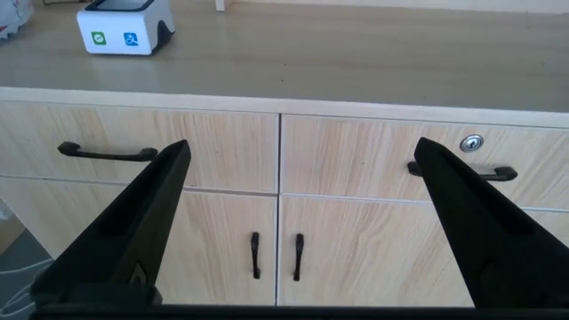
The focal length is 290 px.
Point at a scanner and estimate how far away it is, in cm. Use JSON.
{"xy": [124, 26], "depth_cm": 34.5}
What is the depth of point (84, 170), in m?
0.374
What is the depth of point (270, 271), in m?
0.510
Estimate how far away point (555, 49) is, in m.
0.421
